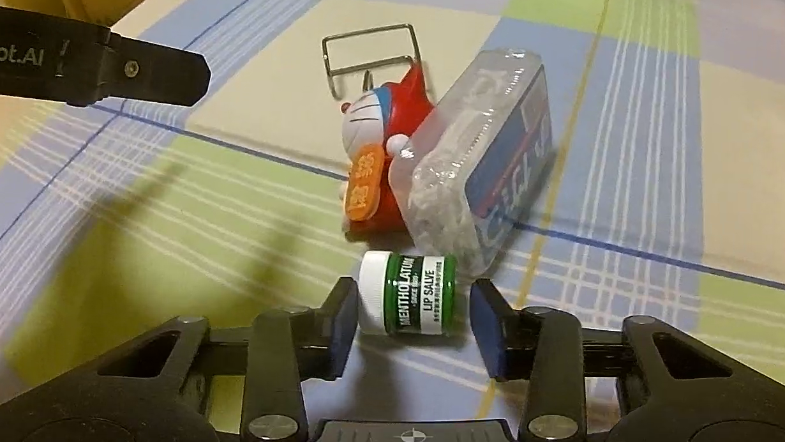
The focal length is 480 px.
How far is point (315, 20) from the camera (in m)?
0.34
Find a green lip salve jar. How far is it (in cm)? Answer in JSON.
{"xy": [404, 290], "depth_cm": 15.1}
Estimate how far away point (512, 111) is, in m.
0.18
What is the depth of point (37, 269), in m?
0.20
